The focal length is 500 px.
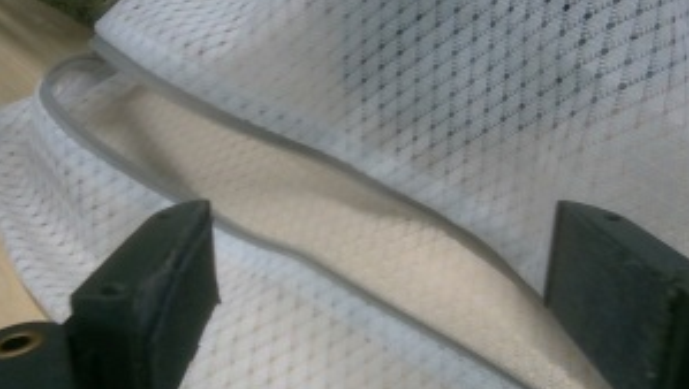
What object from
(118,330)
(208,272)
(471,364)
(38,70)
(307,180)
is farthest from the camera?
(38,70)

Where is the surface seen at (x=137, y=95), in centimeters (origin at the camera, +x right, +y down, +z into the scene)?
(-10.6, -5.0, 25.3)

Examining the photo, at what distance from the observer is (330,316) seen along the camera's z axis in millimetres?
175

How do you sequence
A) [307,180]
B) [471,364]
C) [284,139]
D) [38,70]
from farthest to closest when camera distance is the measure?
[38,70]
[307,180]
[284,139]
[471,364]

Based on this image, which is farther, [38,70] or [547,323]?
[38,70]

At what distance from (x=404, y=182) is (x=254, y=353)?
0.263 ft

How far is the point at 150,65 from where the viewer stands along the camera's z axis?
7.10 inches

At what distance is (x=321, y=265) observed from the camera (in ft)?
0.62

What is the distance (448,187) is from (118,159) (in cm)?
13.1

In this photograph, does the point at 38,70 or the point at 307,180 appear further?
the point at 38,70

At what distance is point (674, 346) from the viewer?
2.76 inches

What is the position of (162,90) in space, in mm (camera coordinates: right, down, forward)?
(-67, -38, 183)

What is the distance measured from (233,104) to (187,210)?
92mm

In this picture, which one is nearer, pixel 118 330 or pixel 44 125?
pixel 118 330

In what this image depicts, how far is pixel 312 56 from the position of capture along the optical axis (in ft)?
0.56

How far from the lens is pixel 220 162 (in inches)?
8.77

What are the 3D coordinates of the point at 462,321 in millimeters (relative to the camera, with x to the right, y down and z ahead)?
(40, 43, 170)

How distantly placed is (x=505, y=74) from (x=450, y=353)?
0.302 feet

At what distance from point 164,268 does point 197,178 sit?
0.15m

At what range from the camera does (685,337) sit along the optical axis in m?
0.07

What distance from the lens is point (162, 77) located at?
7.06 inches

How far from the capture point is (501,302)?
0.562 ft

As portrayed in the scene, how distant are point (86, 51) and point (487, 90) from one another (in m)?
0.23
